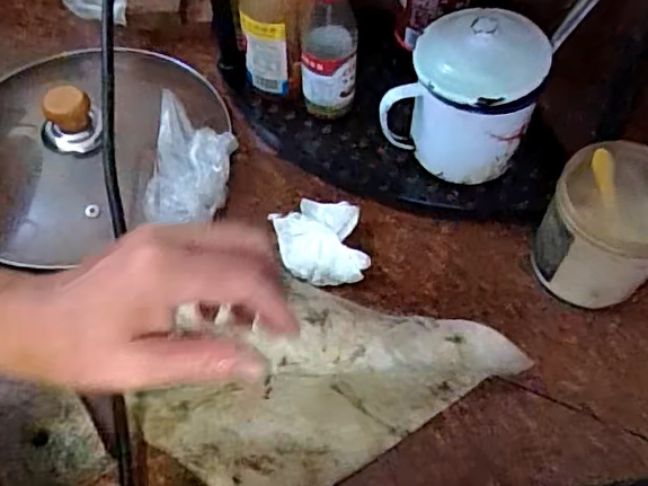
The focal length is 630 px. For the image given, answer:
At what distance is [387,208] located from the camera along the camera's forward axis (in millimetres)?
514

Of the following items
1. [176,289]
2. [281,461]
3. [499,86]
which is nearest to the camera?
[176,289]

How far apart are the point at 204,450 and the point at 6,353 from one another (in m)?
0.159

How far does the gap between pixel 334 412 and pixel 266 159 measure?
234 mm

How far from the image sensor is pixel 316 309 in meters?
0.396

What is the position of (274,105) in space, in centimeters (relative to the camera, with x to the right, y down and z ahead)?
(-4.5, -12.5, 57.3)

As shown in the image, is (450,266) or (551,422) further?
(450,266)

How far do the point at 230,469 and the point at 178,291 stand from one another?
0.169 metres

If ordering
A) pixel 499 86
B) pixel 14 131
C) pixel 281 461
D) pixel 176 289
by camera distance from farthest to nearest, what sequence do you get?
1. pixel 14 131
2. pixel 499 86
3. pixel 281 461
4. pixel 176 289

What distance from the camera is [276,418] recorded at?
41.2 centimetres

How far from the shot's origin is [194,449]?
0.391 metres

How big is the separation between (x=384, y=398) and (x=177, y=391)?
13.9cm

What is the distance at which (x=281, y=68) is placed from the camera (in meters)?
0.545

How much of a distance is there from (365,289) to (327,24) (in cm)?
22.1

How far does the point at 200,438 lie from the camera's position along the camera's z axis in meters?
0.397

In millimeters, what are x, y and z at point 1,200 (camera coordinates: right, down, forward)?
(-267, -36, 524)

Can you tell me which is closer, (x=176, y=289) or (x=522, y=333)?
(x=176, y=289)

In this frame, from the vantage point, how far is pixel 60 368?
0.268 m

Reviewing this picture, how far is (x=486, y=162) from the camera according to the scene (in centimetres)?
49.9

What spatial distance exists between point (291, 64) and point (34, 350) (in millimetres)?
357

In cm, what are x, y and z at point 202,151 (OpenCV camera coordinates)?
(-9.8, -7.4, 50.9)

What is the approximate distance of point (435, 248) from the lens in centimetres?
49.0
